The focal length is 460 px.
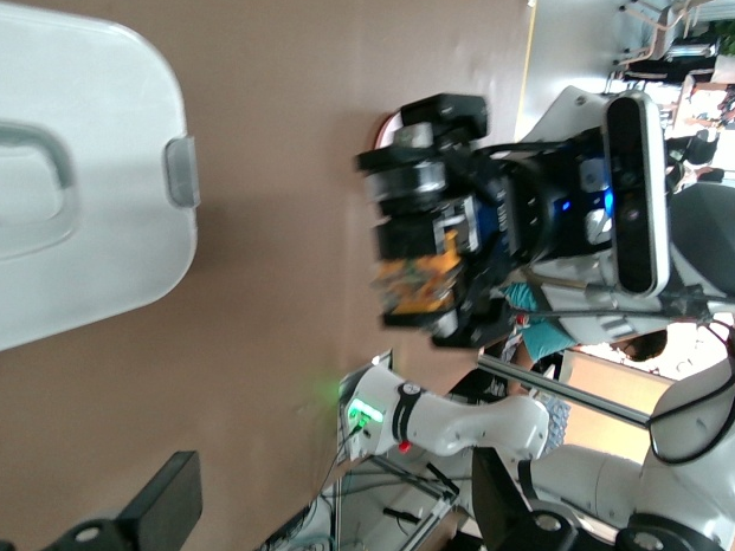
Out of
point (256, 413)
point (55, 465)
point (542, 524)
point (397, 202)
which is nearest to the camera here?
point (542, 524)

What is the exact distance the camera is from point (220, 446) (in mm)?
730

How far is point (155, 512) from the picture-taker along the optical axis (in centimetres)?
11.9

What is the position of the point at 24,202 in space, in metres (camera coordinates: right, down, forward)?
(-0.251, -0.053, 0.334)

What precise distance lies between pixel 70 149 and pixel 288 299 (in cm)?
45.0

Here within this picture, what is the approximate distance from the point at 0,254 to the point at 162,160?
140 mm

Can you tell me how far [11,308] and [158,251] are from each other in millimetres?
117

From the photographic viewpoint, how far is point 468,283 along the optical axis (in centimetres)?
25.5

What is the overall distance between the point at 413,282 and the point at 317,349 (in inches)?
25.30

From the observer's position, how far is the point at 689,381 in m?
0.447

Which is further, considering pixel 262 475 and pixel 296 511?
pixel 296 511

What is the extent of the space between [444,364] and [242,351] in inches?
30.72

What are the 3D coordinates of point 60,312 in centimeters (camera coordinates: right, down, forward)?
(-24.8, 3.0, 36.8)

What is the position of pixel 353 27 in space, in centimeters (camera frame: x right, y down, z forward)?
(-2.3, -40.2, 74.5)

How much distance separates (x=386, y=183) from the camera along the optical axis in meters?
0.231

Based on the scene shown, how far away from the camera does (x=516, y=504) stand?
11.4 cm

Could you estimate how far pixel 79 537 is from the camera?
10.2cm

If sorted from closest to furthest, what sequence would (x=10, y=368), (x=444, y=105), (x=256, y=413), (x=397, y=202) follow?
(x=397, y=202), (x=444, y=105), (x=10, y=368), (x=256, y=413)

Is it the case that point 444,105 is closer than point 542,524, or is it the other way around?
point 542,524

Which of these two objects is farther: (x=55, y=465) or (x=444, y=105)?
(x=55, y=465)

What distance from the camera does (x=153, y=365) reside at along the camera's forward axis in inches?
23.88

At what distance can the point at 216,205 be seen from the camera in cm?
61.4

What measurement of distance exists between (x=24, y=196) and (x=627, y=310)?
430 millimetres
